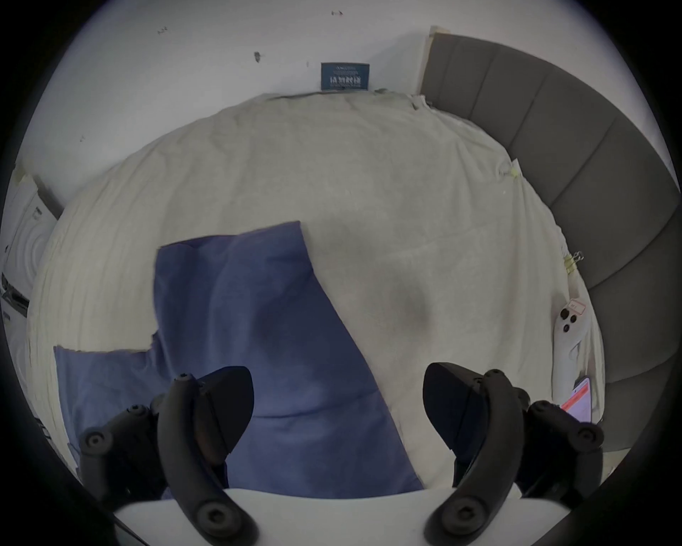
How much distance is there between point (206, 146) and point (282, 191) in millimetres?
291

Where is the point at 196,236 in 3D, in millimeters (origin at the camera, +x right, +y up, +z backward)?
(-173, 45, -200)

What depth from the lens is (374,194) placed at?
22.5cm

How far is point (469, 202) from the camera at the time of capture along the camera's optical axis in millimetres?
221

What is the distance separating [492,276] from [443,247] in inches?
2.60

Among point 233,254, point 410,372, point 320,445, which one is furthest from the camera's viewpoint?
point 233,254

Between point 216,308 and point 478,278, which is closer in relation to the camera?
point 216,308

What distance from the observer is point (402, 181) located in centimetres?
23.7

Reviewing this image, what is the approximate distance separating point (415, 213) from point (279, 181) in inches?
6.87

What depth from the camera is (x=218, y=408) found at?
0.198 feet

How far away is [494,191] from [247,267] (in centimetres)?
35.3

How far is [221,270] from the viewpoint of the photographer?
165 millimetres

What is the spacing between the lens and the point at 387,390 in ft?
0.465

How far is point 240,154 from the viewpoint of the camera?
0.912 ft

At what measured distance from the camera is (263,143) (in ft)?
0.959

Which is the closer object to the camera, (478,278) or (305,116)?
(478,278)

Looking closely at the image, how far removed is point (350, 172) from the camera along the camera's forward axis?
0.245 meters

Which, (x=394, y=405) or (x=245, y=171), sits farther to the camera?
(x=245, y=171)

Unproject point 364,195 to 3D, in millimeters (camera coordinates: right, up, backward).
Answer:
(28, 91, -224)

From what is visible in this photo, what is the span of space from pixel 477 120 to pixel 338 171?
410mm

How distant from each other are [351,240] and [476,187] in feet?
0.712

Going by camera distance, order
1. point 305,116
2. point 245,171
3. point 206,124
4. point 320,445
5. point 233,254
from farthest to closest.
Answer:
1. point 206,124
2. point 305,116
3. point 245,171
4. point 233,254
5. point 320,445

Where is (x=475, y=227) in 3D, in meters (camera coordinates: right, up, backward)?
(0.160, 0.055, -0.205)
